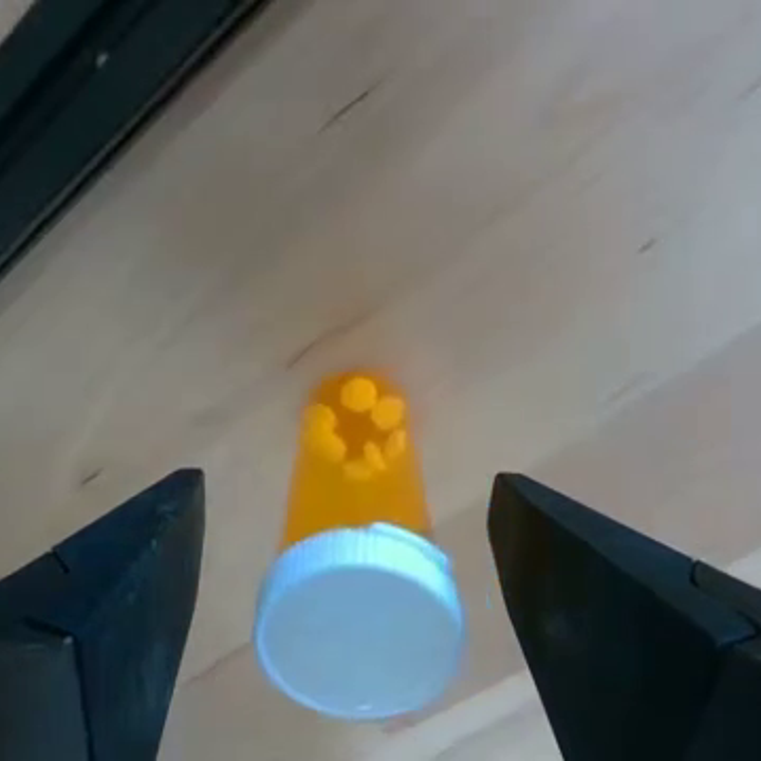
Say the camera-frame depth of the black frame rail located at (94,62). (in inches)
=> 4.6in
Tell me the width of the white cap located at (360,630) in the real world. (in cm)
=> 2.7cm
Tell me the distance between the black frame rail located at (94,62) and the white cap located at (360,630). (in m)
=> 0.101m
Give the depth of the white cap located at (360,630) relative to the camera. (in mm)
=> 89mm
